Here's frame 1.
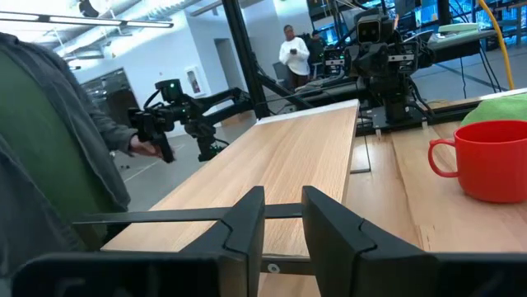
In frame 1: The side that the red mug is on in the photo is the right.
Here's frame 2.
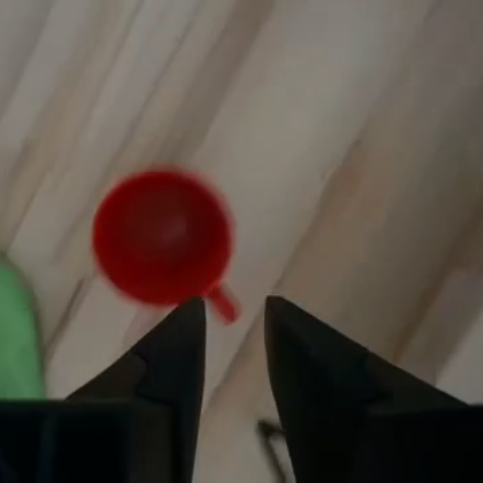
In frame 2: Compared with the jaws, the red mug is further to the left in the image.
